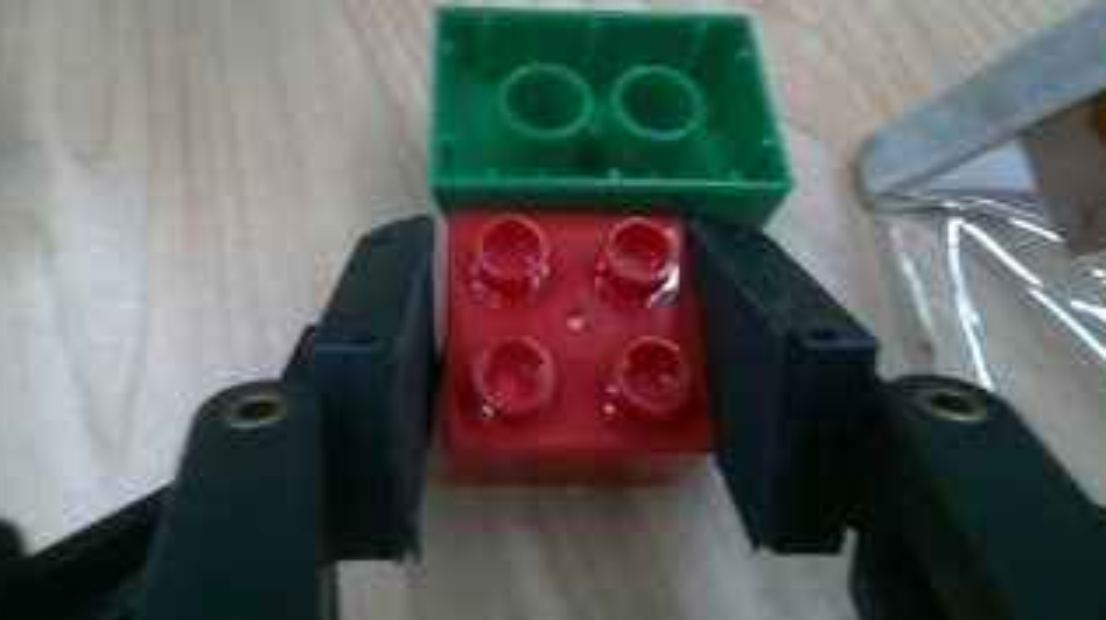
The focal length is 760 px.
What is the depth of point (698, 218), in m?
0.09
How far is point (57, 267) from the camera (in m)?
0.11
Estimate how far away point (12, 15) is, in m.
0.14
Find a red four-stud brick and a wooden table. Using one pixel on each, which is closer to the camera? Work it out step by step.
Red four-stud brick: pixel (579, 341), depth ~ 8.2 cm
Wooden table: pixel (106, 225), depth ~ 11.8 cm
Comparison: 8.2 < 11.8
Closer to the camera: red four-stud brick
